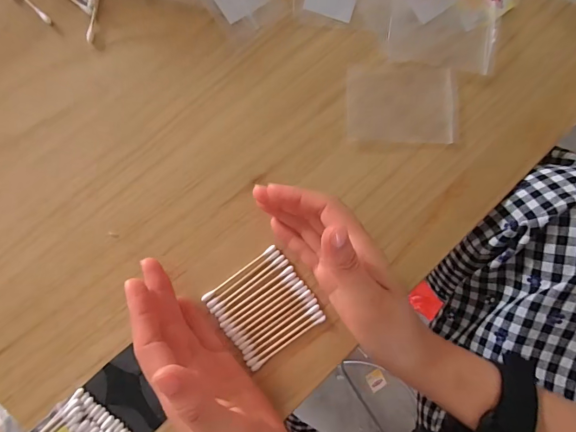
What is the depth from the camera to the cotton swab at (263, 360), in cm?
27.1
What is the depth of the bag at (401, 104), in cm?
29.8
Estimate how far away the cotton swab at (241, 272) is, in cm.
27.0
